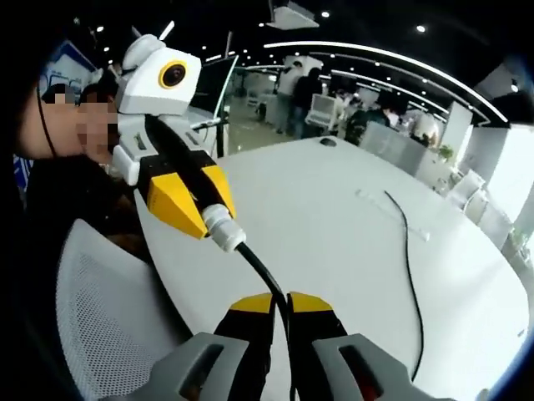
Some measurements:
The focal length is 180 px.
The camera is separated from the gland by 10 centimeters.
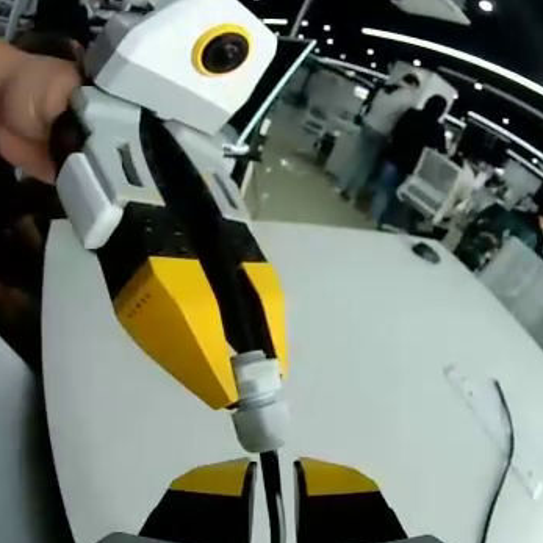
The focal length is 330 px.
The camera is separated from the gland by 10 centimeters.
